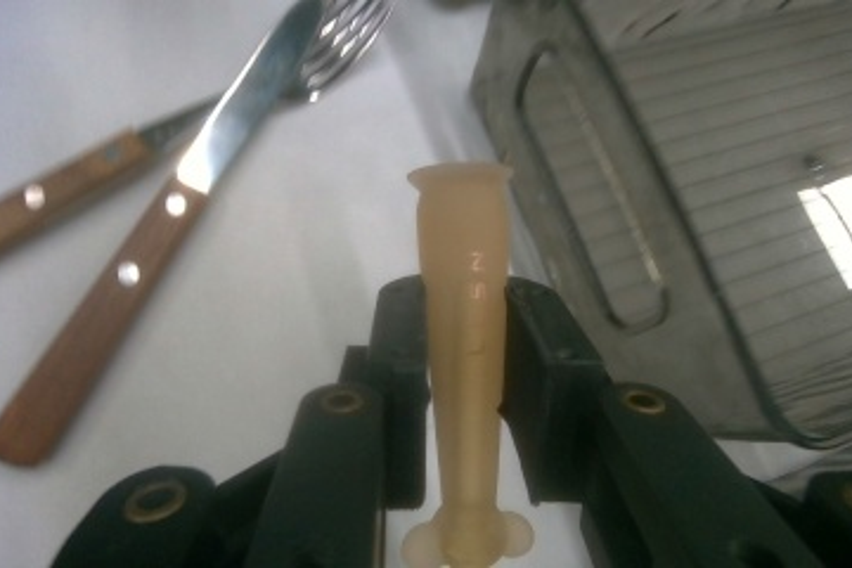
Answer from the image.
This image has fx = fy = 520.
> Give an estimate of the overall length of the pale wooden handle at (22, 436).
3.8 inches, roughly.
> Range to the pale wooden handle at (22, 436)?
5.7 inches from the camera.
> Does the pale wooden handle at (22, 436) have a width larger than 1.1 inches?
no
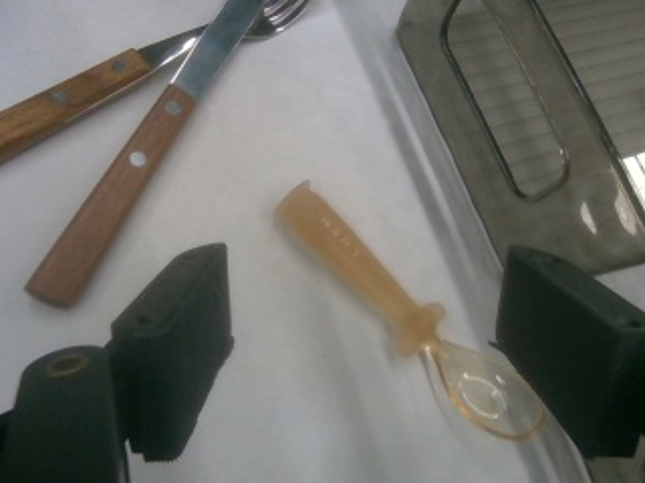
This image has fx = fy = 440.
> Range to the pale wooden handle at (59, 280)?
6.1 inches from the camera.
